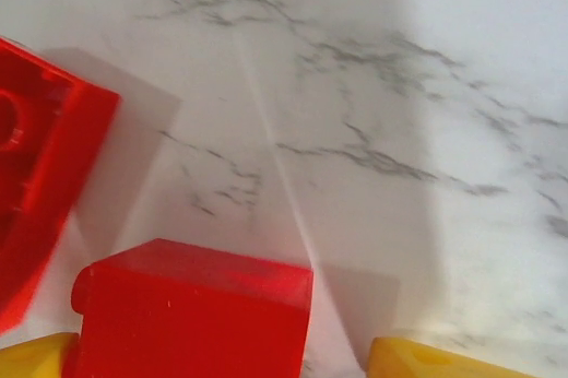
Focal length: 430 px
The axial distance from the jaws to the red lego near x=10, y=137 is 1.6 cm.
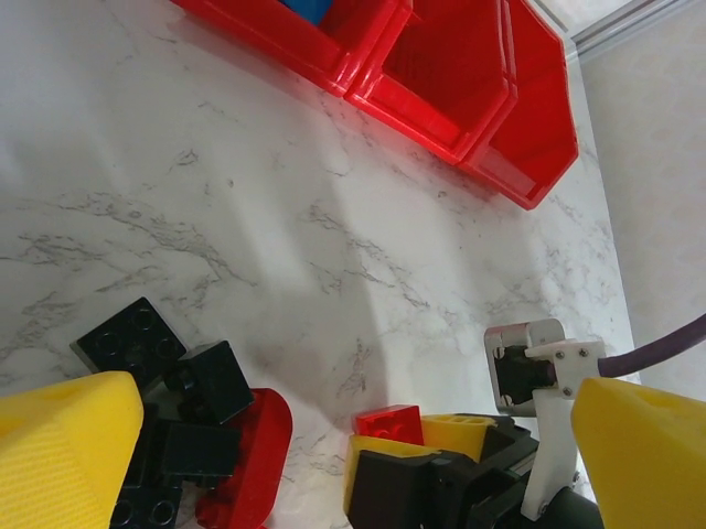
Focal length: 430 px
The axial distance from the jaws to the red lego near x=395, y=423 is 11.0 cm.
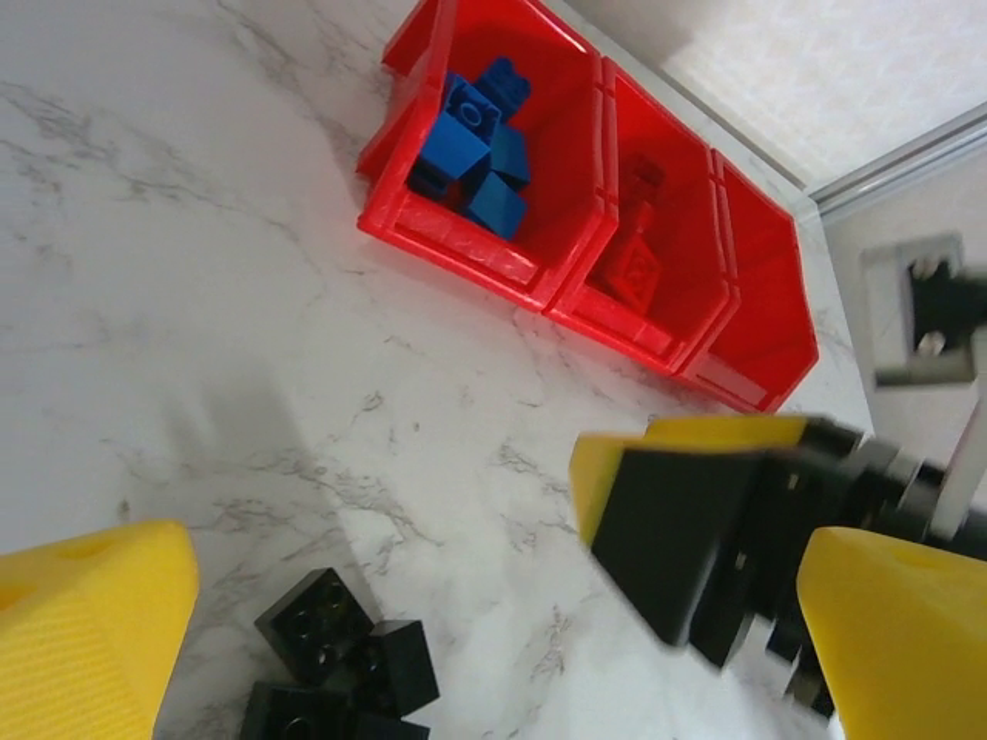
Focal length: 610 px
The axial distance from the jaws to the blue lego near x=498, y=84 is 35.1 cm.
